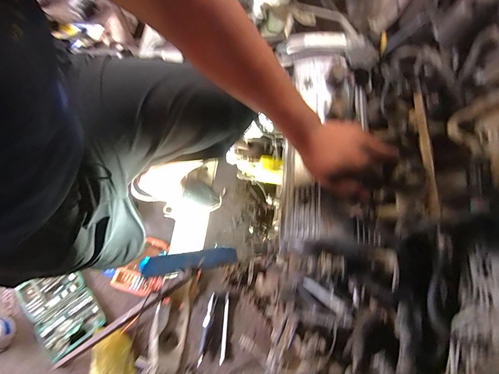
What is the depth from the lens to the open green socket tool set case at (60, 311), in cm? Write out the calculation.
Opposite edges: (28, 280), (68, 352)
Actual span across the view ~ 37.7 cm
Span in the image = sqrt((68 - 28)**2 + (352 - 280)**2) = 82 px
Focal length ~ 270 px
Distance from the camera = focal length * actual span / span in the image = 270 * 37.7 / 82 = 124.1 cm
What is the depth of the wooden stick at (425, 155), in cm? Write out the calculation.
Opposite edges: (418, 91), (435, 218)
Actual span across the view ~ 23.1 cm
Span in the image = sqrt((435 - 418)**2 + (218 - 91)**2) = 128 px
Distance from the camera = focal length * actual span / span in the image = 270 * 23.1 / 128 = 48.7 cm
